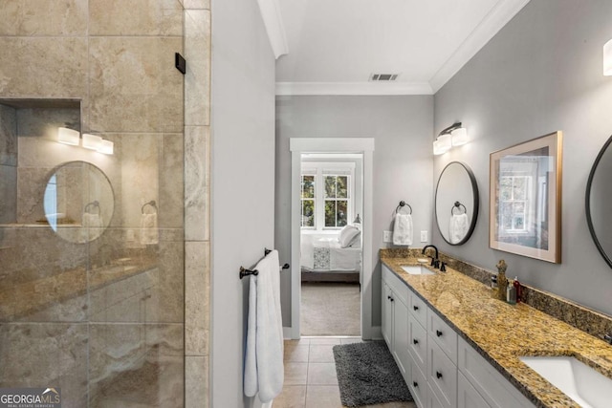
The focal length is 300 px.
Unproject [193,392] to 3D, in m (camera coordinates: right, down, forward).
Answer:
(-0.37, 0.63, 0.99)

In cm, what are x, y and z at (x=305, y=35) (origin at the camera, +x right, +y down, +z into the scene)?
(0, -130, 230)

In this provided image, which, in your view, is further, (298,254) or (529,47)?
(298,254)

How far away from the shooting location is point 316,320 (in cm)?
367

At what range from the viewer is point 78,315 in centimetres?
80

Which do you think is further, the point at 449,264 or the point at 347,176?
the point at 347,176

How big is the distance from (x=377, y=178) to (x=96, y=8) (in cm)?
276

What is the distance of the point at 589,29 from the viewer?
135cm

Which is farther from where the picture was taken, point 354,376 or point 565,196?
point 354,376

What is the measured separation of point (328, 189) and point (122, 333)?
5.91m

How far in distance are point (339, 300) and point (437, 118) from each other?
2.79 metres

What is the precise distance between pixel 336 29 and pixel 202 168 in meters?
1.80

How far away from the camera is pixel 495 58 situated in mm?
2082

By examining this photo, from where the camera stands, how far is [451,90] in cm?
278

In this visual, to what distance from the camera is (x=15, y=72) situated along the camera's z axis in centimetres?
71

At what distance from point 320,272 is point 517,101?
3.88 metres

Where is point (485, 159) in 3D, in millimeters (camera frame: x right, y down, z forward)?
(1354, -340, 2250)

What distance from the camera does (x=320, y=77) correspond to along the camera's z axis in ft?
10.00

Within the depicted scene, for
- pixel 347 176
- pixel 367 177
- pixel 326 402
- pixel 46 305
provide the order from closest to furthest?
pixel 46 305
pixel 326 402
pixel 367 177
pixel 347 176

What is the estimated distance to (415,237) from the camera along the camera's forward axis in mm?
3203

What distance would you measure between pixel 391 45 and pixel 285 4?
97cm

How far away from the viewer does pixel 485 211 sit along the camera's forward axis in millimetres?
2252

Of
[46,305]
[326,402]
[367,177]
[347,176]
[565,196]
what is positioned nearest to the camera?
[46,305]
